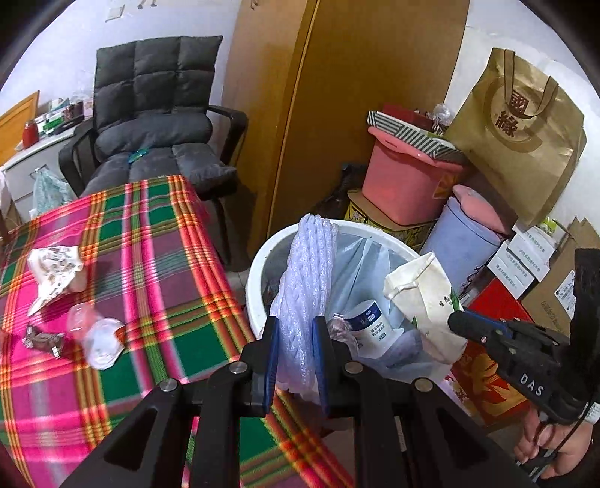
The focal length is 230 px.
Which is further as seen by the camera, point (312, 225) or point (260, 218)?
point (260, 218)

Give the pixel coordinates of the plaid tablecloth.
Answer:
(158, 263)

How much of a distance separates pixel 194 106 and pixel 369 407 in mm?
870

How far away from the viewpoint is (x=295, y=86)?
37.8 cm

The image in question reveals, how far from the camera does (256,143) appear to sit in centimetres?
56.5

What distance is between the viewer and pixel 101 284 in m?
0.170

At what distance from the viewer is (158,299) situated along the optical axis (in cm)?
17.8

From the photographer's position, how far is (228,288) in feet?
0.683

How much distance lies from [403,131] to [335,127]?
6.53 inches

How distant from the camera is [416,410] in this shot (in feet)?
0.182

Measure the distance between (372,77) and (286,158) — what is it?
12.05 inches

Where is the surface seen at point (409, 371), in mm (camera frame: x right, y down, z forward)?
(126, 122, 217)

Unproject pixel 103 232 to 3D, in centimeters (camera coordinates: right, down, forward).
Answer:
(-24.9, -3.8, 21.6)

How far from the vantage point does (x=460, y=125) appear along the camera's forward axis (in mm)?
361

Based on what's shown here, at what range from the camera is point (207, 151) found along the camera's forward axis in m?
0.557

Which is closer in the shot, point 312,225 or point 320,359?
point 320,359

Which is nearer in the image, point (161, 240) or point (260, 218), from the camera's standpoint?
point (161, 240)

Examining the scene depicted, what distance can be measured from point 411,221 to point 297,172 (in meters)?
0.321

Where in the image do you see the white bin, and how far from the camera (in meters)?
(255, 270), 0.218 meters
